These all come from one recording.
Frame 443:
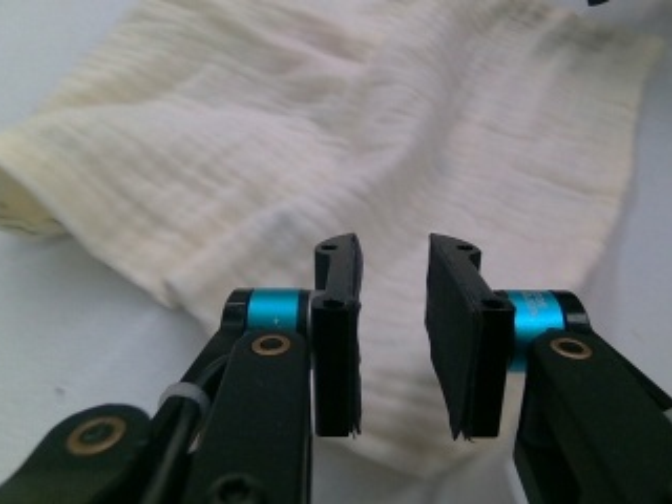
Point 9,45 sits 10 inches from the camera.
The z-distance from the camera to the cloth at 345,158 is 7 inches.
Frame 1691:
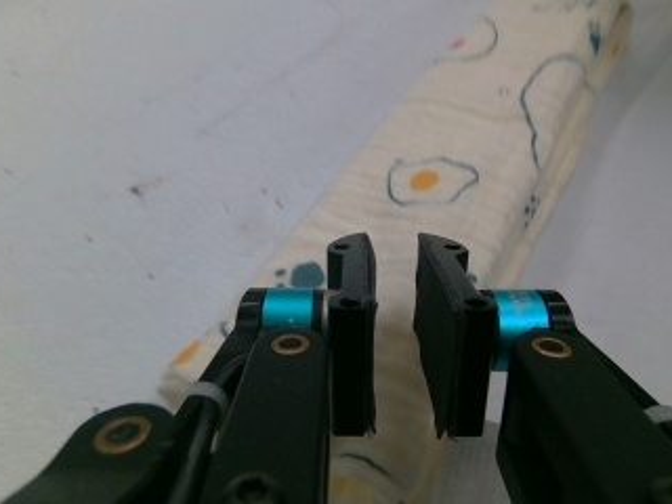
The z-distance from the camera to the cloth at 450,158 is 6 inches.
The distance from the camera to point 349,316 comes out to 3 inches.
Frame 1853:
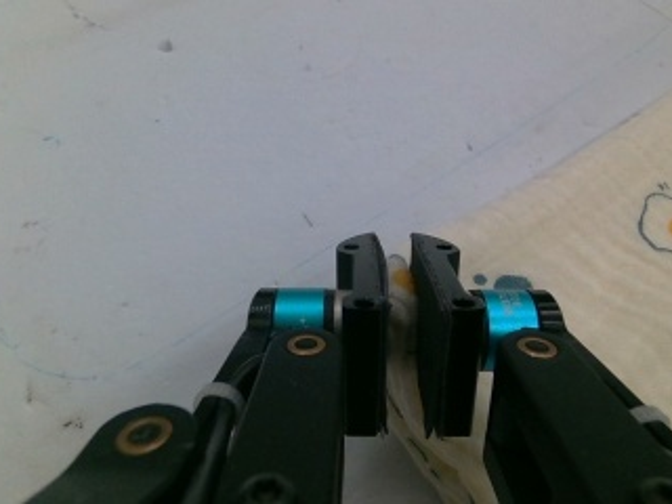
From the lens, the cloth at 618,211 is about 5 inches away.
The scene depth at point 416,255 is 4 inches.
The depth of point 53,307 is 5 inches.
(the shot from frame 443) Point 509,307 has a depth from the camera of 3 inches.
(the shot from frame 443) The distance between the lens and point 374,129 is 8 inches.
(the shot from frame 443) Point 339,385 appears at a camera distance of 3 inches.
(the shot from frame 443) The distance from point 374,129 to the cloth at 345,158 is 1 inch.
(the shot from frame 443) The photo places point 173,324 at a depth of 6 inches.
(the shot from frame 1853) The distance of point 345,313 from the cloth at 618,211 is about 4 inches.
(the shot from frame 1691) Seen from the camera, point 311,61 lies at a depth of 9 inches.
